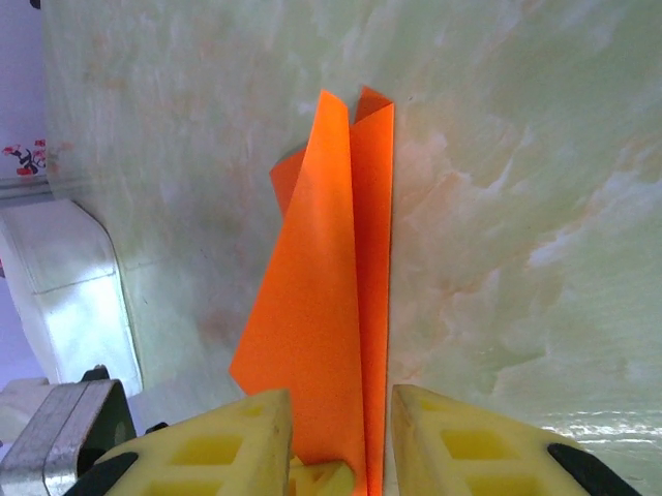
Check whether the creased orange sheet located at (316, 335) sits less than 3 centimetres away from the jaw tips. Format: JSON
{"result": false}
